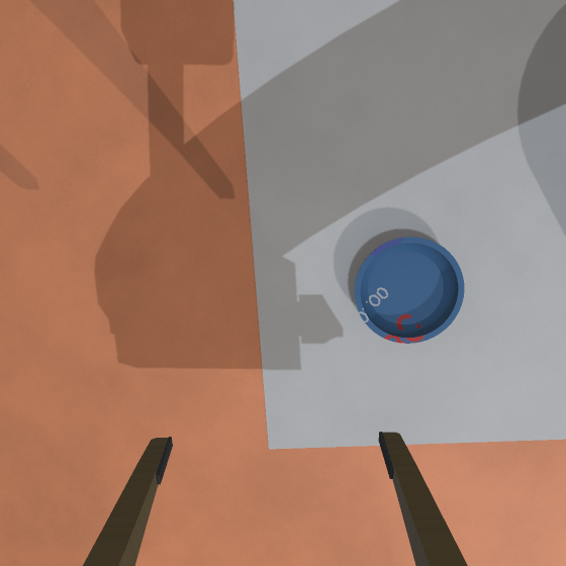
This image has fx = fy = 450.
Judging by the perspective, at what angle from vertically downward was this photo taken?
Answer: 10°
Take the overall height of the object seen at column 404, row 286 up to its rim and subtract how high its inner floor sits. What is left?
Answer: 8 mm
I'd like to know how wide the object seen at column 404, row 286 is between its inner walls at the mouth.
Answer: 45 mm
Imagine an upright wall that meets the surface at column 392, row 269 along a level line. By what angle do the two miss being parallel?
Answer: 90°
